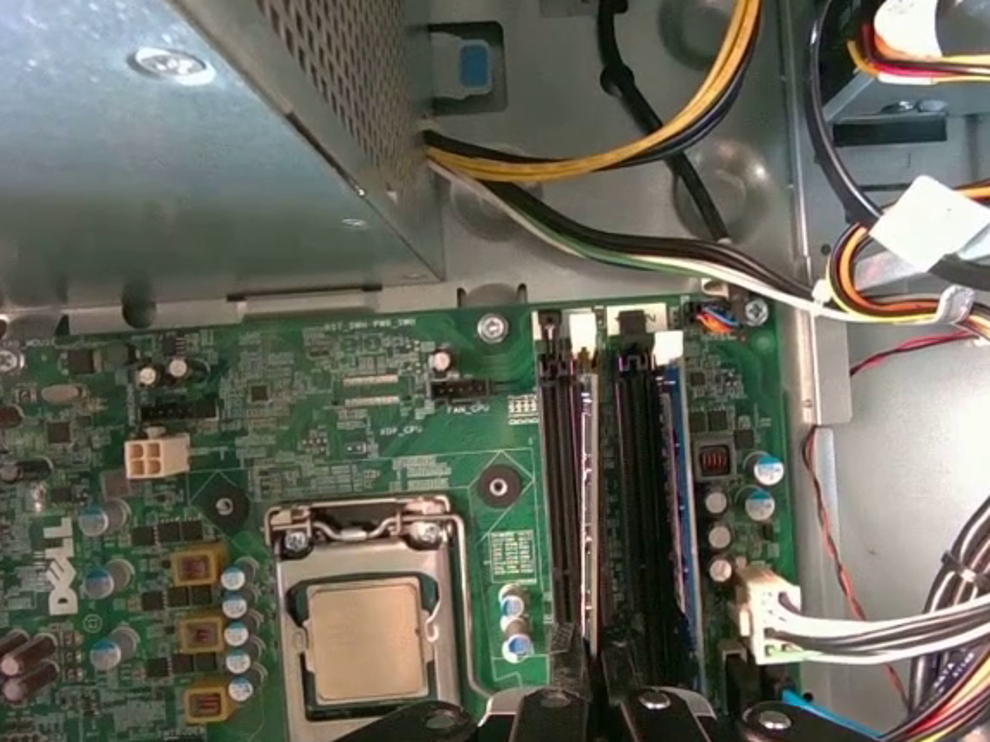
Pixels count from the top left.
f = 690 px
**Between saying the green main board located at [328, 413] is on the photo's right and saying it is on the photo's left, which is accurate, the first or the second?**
The second.

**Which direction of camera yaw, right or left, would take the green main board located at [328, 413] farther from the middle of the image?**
Right.

